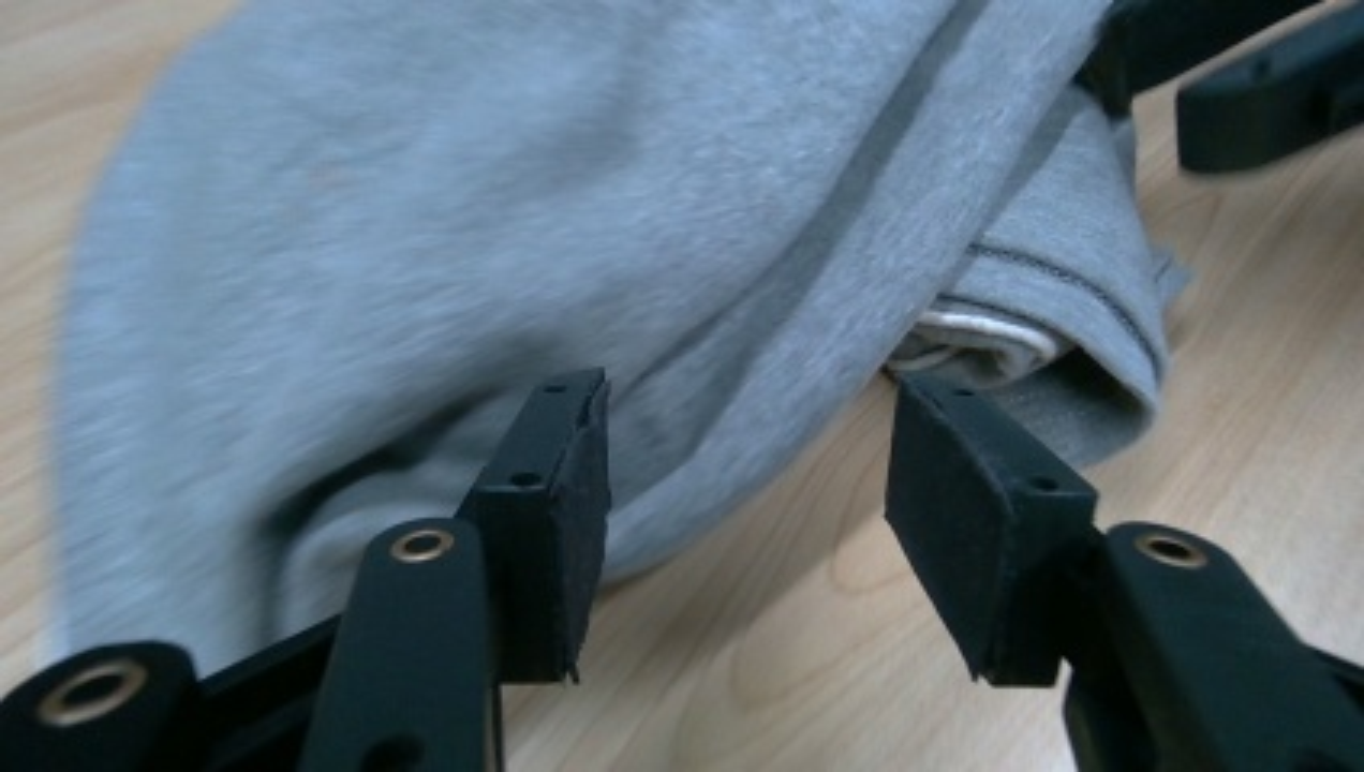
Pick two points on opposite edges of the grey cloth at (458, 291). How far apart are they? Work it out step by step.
Real span ≈ 20.0 cm
Endpoints: (62, 368), (1028, 181)
Apparent span = √((1028 − 62)² + (368 − 181)²) = 984 px
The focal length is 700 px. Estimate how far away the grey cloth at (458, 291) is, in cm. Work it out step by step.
Distance = focal length × real span ÷ apparent span = 700 × 20.0 ÷ 984 = 14.2 cm
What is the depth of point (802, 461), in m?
0.155
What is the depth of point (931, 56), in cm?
15.4
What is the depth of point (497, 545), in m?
0.072
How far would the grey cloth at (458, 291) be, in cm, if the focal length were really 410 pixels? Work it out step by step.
Distance = focal length × real span ÷ apparent span = 410 × 20.0 ÷ 984 = 8.3 cm
